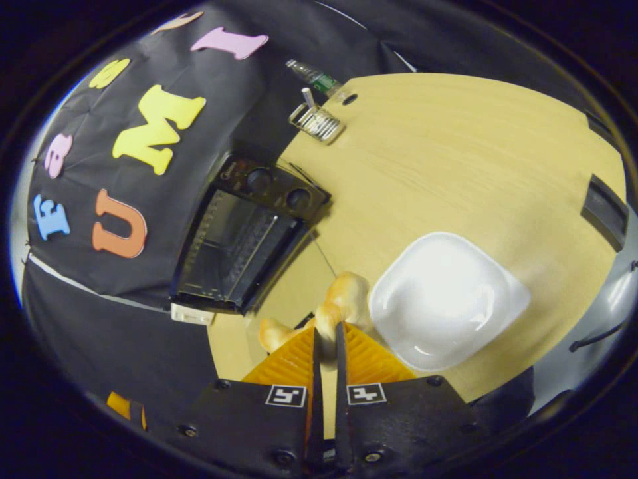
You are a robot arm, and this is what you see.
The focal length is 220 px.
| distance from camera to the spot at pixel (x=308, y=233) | 37.4cm |
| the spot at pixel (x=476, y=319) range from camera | 14.3cm |
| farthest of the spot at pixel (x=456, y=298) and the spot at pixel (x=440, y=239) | the spot at pixel (x=440, y=239) |
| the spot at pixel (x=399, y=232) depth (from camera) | 24.7cm |
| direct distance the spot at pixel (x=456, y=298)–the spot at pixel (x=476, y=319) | 3.4cm |
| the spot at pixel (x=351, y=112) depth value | 43.1cm |
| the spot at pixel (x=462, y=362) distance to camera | 13.4cm |
